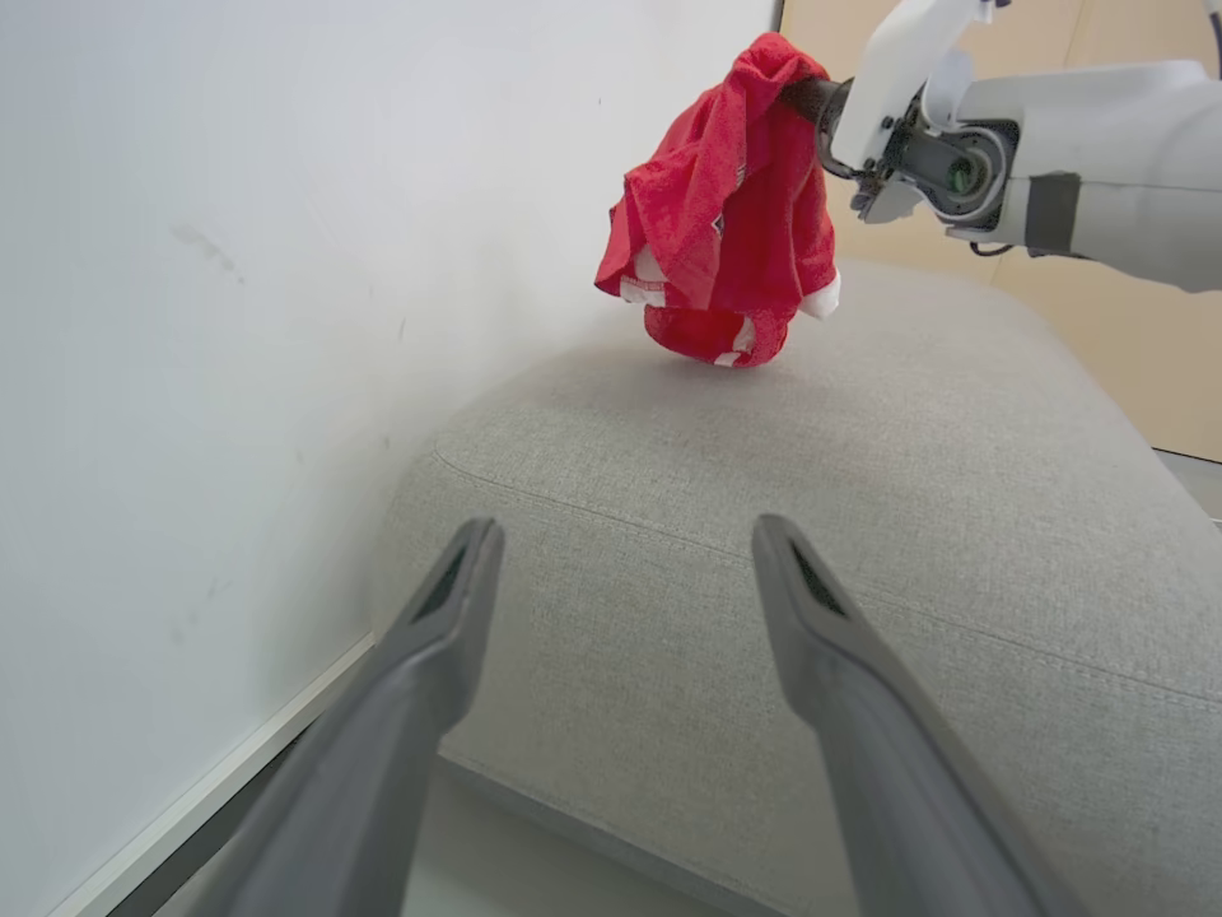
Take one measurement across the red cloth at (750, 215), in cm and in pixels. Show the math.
Physical size ~ 16.1 cm
Opposite edges: (666, 136), (834, 293)
Size in pixels = sqrt((834 - 666)**2 + (293 - 136)**2) = 230 px
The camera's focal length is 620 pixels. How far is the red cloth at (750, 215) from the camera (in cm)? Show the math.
Distance = focal length * physical size / size in pixels = 620 * 16.1 / 230 = 43.4 cm
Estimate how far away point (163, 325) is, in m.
0.352
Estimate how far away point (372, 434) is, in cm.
54.1
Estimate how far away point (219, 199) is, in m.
0.363
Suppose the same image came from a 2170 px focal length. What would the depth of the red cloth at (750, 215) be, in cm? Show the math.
Distance = focal length * physical size / size in pixels = 2170 * 16.1 / 230 = 151.9 cm
